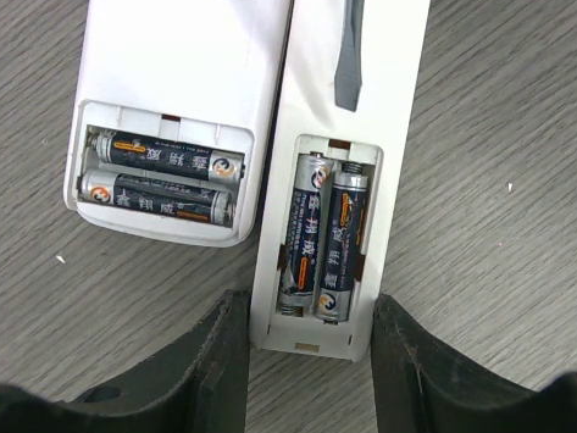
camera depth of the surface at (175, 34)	13.4 cm.
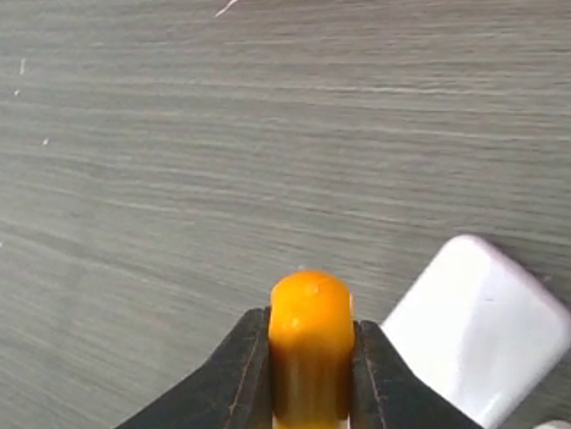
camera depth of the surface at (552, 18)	24.8 cm.
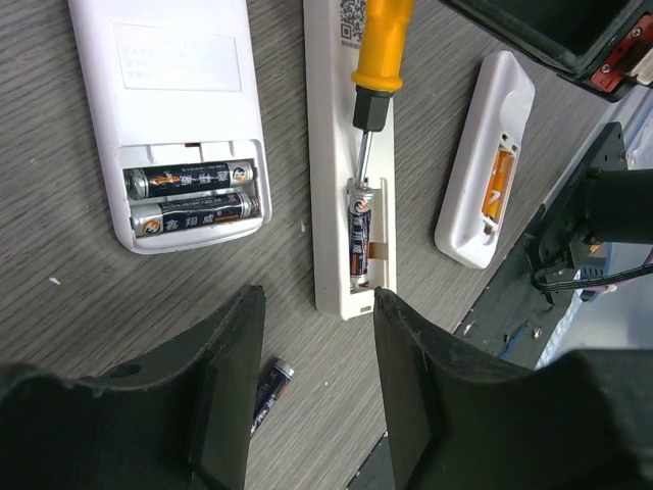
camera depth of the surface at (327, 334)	19.4 cm.
